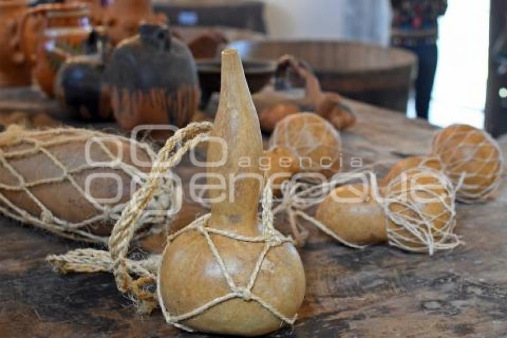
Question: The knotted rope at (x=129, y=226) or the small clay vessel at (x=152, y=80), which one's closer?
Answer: the knotted rope

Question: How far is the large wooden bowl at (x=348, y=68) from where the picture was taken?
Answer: 3.06 m

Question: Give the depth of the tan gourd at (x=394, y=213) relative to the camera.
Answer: 1.58 m

